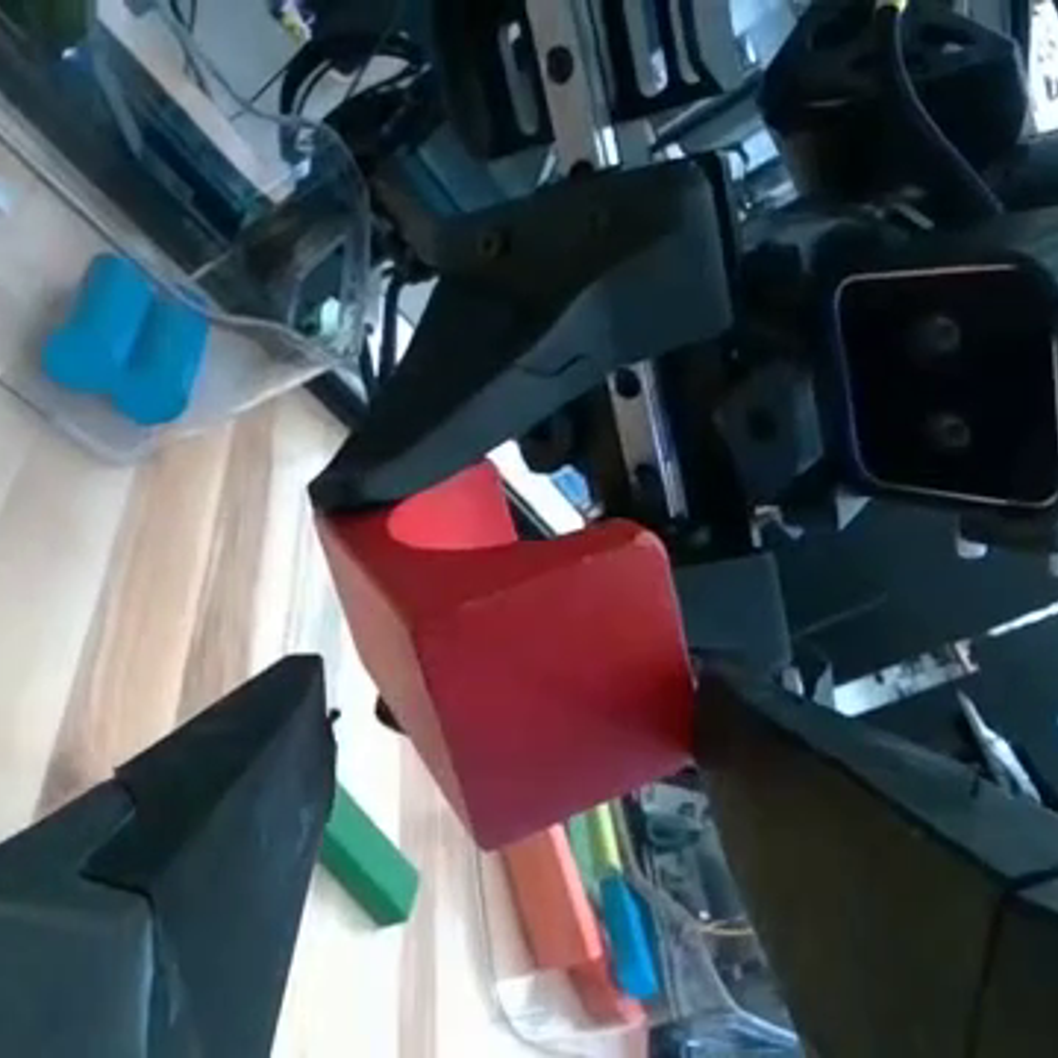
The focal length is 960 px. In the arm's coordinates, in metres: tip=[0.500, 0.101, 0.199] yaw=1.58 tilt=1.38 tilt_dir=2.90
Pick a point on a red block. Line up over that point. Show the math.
Red block: at (518, 636)
Spot straight below the gripper: (525, 696)
Gap right in the picture ≈ -0.009 m
Gap up in the picture ≈ -0.001 m
Picture right, in the arm's axes = (cos(yaw), sin(yaw)) = (cos(1.58), sin(1.58)) = (-0.009, 1.000)
Picture up, in the arm's axes = (-sin(yaw), cos(yaw)) = (-1.000, -0.009)
Move = gap right * picture right + gap up * picture up = -0.009 * (-0.009, 1.000) + (-0.001) * (-1.000, -0.009) = (0.001, -0.009) m
New position = tip + move = (0.500, 0.101) + (0.001, -0.009) = (0.501, 0.092) m
Length of the move = sqrt(0.001^2 + (-0.009)^2) = 0.009 m
Lined up to begin with (within 0.02 m)? 0.009 < 0.02, so yes
